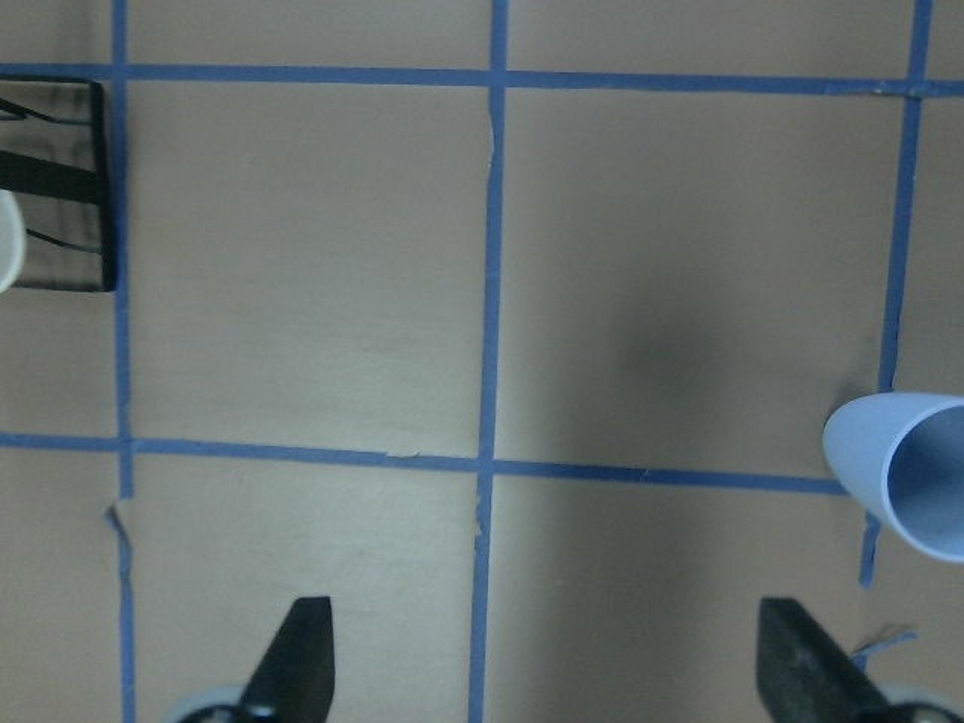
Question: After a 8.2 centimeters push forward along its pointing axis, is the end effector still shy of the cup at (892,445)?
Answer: Yes

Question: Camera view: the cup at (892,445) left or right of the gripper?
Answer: Right

